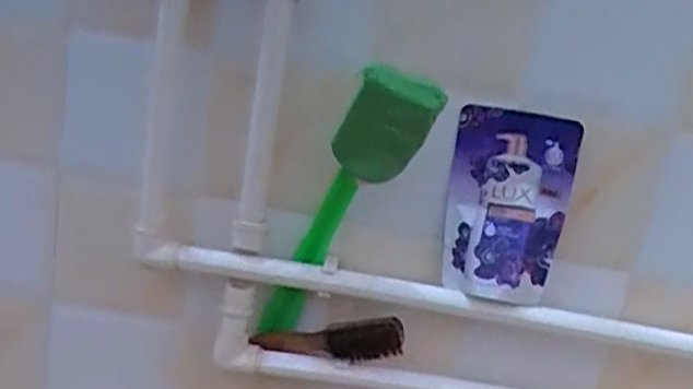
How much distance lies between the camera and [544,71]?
2.236 feet

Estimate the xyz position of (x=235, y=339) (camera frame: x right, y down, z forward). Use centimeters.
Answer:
(-10.9, 14.2, 70.4)

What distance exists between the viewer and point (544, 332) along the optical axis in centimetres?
69.7

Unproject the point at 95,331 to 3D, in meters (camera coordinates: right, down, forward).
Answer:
(-0.245, 0.134, 0.702)

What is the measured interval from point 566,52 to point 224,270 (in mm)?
375

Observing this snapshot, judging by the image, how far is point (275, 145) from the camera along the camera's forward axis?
0.688 meters

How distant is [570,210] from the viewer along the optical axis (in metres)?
0.683

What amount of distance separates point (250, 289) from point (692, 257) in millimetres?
433

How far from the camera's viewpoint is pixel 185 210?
707 millimetres

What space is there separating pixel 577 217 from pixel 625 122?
3.89 inches

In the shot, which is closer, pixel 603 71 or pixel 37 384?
pixel 603 71

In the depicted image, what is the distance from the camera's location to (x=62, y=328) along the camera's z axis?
27.76 inches

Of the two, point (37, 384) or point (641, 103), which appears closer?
point (641, 103)

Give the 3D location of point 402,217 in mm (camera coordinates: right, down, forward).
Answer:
(55, 23, 699)

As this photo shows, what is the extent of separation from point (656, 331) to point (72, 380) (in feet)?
1.934

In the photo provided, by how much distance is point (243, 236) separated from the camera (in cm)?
67.5

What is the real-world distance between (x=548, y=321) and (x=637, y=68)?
9.86 inches

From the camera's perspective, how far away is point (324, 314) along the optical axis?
703mm

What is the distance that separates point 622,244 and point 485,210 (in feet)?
0.456

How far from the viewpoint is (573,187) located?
2.207ft
